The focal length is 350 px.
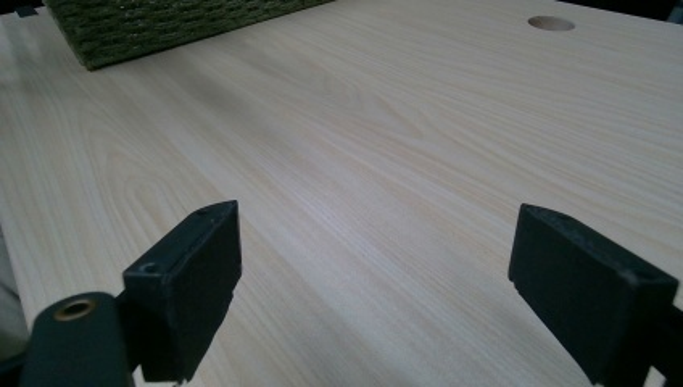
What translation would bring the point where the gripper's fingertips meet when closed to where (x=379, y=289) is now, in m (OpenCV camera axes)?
(0.009, 0.039, 0.052)

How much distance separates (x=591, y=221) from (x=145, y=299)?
0.697ft

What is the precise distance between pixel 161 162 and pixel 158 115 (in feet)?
0.214

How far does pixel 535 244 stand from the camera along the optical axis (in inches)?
3.36

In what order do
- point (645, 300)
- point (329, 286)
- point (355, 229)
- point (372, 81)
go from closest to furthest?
1. point (645, 300)
2. point (329, 286)
3. point (355, 229)
4. point (372, 81)

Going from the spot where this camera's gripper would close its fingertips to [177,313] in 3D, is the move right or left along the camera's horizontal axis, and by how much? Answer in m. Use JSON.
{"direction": "left", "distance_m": 0.040}

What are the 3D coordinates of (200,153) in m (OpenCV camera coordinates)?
(-0.098, -0.027, 0.244)

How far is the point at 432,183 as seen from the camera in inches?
8.47

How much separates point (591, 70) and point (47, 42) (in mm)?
589

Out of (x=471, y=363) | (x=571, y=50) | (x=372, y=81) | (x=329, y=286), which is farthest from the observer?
(x=571, y=50)

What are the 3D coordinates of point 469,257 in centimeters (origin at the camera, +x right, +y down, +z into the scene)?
(6.4, 3.2, 17.5)

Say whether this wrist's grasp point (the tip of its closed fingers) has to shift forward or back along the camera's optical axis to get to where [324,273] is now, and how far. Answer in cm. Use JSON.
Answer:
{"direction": "forward", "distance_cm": 6.0}

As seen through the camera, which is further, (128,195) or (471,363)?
(128,195)

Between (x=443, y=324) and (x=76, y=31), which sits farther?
(x=76, y=31)

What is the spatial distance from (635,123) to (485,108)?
104 millimetres

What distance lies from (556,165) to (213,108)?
256 millimetres

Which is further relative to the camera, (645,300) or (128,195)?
(128,195)

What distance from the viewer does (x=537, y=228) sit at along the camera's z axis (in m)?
0.084

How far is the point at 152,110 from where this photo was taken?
0.949ft

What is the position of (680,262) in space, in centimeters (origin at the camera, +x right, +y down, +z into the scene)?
(16.5, 3.3, 16.9)

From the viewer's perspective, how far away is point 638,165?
219 mm

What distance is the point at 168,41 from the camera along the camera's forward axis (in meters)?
0.374

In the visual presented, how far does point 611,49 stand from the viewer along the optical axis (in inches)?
13.46

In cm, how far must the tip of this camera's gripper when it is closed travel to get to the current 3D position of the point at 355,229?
8.0

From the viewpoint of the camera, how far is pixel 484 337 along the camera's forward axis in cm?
14.6

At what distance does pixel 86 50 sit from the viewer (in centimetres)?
33.5

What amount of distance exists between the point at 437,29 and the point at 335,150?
242 mm
